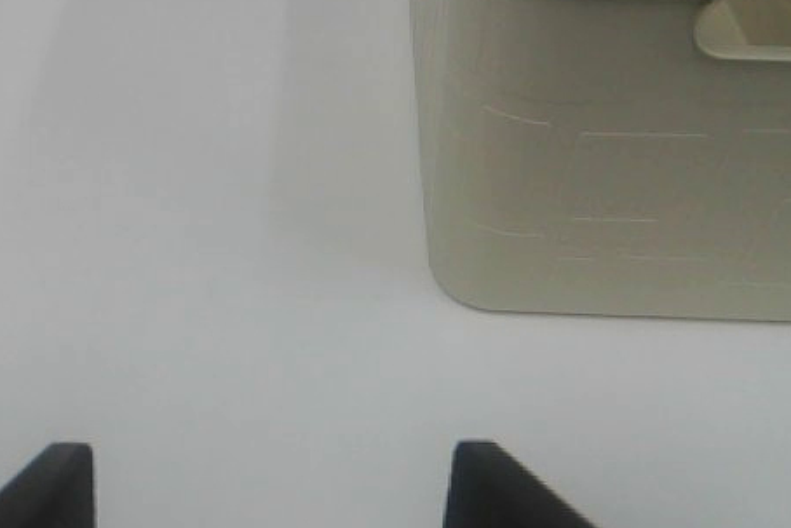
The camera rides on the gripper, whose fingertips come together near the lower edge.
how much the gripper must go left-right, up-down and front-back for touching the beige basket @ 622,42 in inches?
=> right: 4.8, up: 1.6 and forward: 7.8
